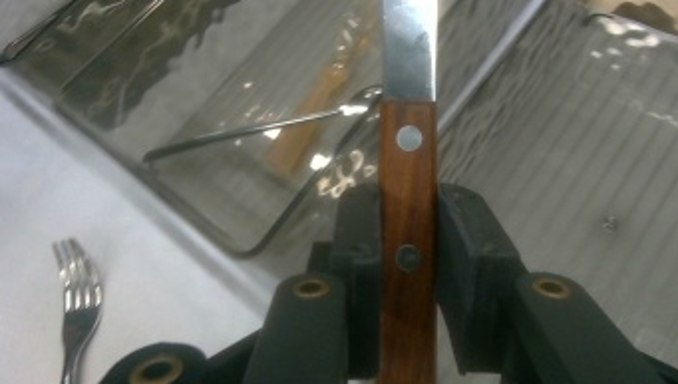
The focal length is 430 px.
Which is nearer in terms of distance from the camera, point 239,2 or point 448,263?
point 448,263

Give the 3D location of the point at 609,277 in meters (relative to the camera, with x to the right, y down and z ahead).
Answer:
(0.135, 0.043, 0.205)

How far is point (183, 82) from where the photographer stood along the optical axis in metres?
0.292

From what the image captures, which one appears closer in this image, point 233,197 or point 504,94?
point 504,94

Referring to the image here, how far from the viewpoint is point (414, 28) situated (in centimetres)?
8.8

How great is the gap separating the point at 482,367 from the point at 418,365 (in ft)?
0.057

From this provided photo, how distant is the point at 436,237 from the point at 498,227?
0.015 metres

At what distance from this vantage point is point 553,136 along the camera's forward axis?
0.791 feet

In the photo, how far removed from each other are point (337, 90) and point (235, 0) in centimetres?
9.0

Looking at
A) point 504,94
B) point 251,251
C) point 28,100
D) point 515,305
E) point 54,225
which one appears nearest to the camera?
point 515,305

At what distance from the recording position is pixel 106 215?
0.293 metres

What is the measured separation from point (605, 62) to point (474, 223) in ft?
0.785

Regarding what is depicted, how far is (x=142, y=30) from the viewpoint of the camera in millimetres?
260

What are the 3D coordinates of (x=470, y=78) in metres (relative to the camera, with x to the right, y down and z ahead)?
(0.082, -0.071, 0.265)

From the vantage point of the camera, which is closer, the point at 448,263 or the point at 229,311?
the point at 448,263

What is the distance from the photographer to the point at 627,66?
247mm

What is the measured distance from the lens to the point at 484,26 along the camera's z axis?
0.239 metres

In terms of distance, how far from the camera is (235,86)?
12.22 inches

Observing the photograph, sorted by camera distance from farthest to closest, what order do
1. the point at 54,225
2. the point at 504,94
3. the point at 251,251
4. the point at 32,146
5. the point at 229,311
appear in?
1. the point at 32,146
2. the point at 54,225
3. the point at 229,311
4. the point at 504,94
5. the point at 251,251

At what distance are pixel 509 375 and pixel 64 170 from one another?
0.337 meters

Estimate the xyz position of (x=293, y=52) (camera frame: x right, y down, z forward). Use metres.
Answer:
(-0.032, -0.099, 0.311)

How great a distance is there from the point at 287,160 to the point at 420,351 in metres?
0.203

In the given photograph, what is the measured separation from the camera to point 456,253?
0.075m
